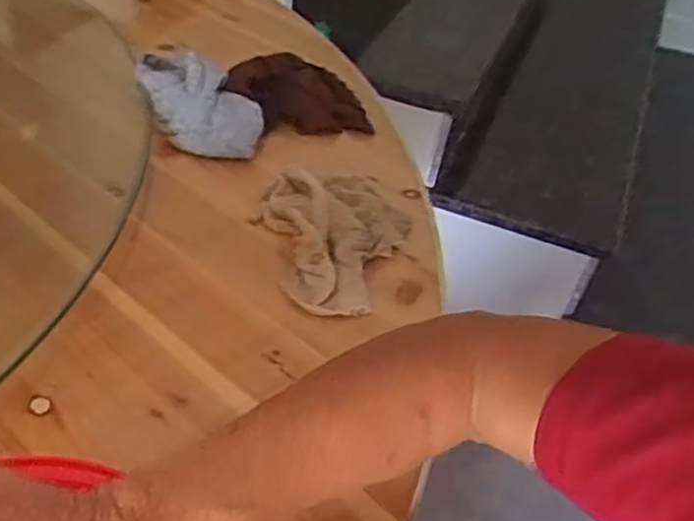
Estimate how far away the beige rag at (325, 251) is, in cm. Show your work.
Edges: (258, 219), (410, 219)
True span ≈ 12.1 cm
Span in pixels = 410 − 258 = 152 px
Focal length ≈ 730 px
Depth = focal length × true span ÷ span in pixels = 730 × 12.1 ÷ 152 = 58.1 cm
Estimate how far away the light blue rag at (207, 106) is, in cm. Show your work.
Edges: (146, 54), (250, 158)
True span ≈ 13.9 cm
Span in pixels = √((250 − 146)² + (158 − 54)²) = 147 px
Depth = focal length × true span ÷ span in pixels = 730 × 13.9 ÷ 147 = 69.0 cm
